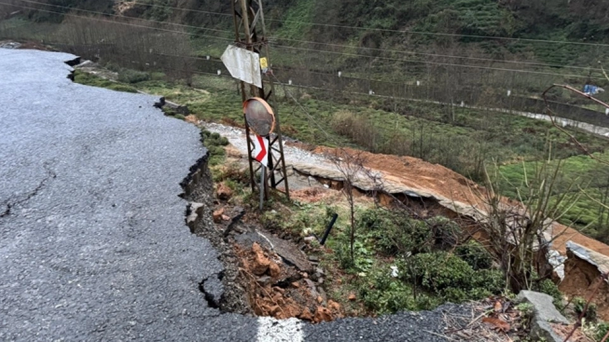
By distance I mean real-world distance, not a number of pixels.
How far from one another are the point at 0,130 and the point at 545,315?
35.4 feet

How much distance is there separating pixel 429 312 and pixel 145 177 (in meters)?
5.04

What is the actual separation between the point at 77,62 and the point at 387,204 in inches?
522

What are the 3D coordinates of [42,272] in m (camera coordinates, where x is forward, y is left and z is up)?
(5.07, 3.05, -1.18)

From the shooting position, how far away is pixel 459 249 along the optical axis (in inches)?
255

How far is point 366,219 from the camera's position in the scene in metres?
7.65

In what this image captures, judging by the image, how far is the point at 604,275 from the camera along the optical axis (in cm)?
145

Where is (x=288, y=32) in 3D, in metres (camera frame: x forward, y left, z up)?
(31.35, 1.16, 10.42)

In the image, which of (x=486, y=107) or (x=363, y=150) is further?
(x=486, y=107)

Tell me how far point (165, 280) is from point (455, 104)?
23.2 m

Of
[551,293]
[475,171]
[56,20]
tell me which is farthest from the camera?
[56,20]

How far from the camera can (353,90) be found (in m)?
26.9

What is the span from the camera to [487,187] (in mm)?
5565

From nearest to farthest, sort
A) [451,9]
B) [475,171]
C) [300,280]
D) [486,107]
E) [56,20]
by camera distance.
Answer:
[300,280] → [475,171] → [486,107] → [56,20] → [451,9]

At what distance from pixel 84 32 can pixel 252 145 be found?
76.1 feet

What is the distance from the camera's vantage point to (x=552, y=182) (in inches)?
172

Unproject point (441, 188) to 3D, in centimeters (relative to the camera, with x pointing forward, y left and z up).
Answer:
(1264, -416, -54)

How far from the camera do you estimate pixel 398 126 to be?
68.9 ft

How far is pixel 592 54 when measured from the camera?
93.9ft

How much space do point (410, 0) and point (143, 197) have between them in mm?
38605

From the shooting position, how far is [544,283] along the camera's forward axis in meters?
4.92

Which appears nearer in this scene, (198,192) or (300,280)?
(300,280)

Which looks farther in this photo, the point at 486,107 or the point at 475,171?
the point at 486,107
